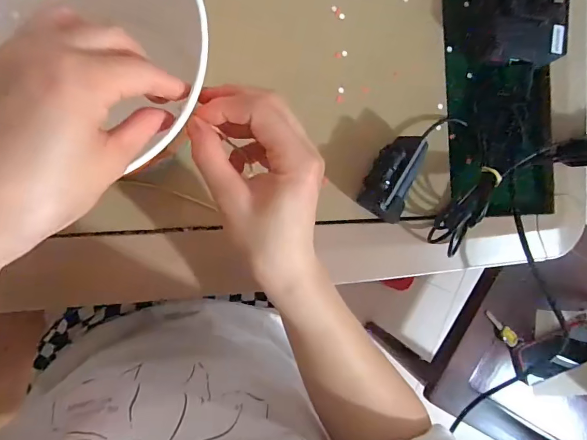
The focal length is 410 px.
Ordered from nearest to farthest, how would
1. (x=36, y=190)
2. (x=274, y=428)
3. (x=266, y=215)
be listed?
(x=36, y=190), (x=266, y=215), (x=274, y=428)

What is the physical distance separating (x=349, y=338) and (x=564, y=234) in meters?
0.27

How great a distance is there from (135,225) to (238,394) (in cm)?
16.9

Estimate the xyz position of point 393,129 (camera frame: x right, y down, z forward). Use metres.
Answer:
(0.094, -0.085, 0.380)

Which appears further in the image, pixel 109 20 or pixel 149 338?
pixel 149 338

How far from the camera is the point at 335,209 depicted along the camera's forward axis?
0.37 m

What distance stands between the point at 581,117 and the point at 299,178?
0.34 m

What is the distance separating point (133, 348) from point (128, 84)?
11.15 inches

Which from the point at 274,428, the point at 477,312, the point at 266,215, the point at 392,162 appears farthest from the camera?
the point at 477,312

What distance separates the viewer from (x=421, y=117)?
14.91 inches

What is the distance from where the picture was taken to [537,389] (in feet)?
2.87

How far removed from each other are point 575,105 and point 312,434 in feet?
1.32

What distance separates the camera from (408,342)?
1.21 meters

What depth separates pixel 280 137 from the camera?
22.1 centimetres

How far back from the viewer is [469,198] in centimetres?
36.9

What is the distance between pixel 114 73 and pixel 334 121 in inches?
8.84

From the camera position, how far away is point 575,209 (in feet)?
1.28

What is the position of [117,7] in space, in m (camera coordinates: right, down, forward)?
(-0.126, -0.153, 0.298)

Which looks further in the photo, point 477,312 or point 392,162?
point 477,312

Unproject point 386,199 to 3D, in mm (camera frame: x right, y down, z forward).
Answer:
(79, -17, 342)

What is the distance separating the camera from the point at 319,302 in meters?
0.28

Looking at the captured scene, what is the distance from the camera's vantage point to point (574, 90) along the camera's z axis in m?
0.39

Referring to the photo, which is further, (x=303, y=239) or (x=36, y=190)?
(x=303, y=239)
